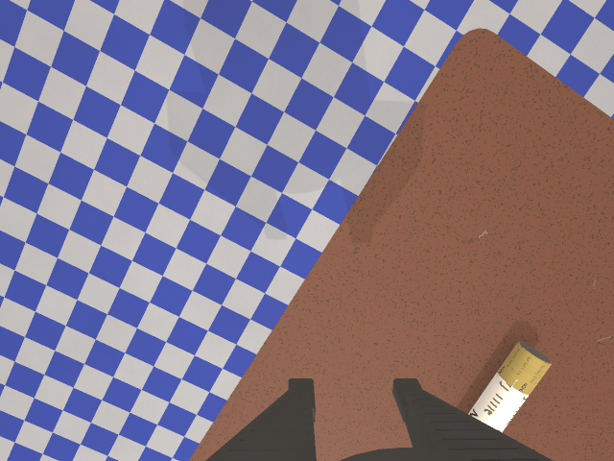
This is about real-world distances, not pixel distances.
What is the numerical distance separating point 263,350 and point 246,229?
0.238 ft

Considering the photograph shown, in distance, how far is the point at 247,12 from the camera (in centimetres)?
16.9

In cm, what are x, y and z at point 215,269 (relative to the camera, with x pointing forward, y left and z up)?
(19.8, 5.0, -2.1)

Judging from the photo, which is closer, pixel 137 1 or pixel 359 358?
pixel 137 1

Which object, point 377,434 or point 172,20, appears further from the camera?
point 377,434

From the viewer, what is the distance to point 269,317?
205 mm

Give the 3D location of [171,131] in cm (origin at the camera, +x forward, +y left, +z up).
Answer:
(18.1, 6.8, 5.0)

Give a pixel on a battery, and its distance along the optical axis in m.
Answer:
(510, 386), 0.197 m

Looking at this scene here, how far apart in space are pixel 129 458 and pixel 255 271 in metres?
0.150

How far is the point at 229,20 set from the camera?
170 mm

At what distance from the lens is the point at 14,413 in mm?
218

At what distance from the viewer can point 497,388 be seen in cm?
20.2

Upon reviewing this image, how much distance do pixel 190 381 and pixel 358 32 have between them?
0.211 m

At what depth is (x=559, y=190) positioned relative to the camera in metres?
0.188

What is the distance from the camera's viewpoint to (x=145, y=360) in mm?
210

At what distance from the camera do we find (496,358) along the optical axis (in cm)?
21.1

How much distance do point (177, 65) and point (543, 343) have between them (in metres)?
0.250
